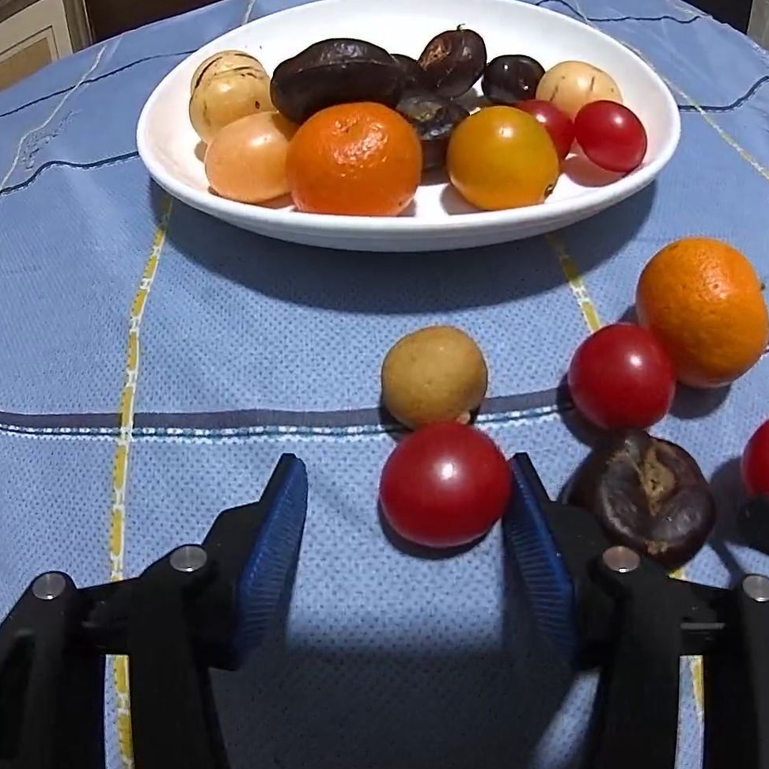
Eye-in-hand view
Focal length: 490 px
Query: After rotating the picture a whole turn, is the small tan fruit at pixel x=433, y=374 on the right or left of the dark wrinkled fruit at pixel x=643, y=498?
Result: Left
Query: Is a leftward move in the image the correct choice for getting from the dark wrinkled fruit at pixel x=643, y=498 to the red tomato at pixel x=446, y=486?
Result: Yes
